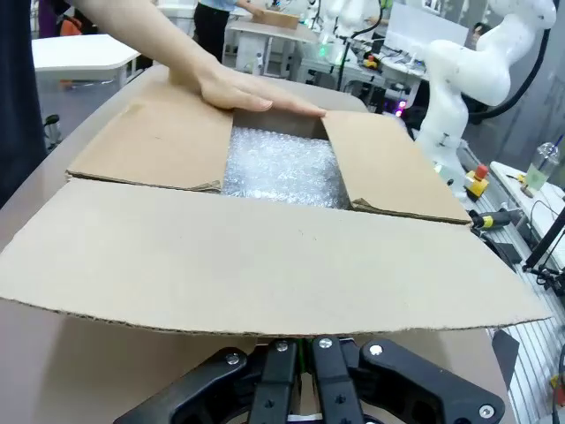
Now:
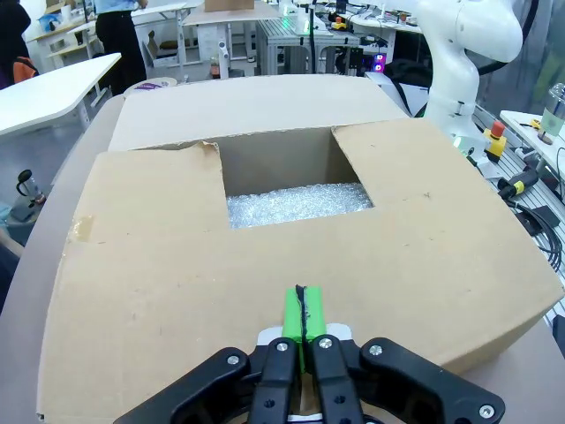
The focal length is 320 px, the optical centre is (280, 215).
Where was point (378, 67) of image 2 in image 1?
[398, 113]
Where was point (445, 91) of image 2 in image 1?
[435, 123]
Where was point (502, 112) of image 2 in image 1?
[493, 163]
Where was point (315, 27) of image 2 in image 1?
[347, 60]
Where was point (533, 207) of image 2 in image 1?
[498, 241]
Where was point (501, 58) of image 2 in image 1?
[488, 101]
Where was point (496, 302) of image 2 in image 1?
[401, 207]
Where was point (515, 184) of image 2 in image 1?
[484, 217]
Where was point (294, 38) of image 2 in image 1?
[325, 65]
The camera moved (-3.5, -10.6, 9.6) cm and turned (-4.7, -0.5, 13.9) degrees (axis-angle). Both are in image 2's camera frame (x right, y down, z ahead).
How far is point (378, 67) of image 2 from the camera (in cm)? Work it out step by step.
Match in image 1: (398, 113)
Lens distortion: too large to triangulate
Estimated depth ~ 205.2 cm
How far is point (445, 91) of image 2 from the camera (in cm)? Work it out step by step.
Match in image 1: (435, 123)
Lens distortion: too large to triangulate
Estimated depth ~ 58.6 cm
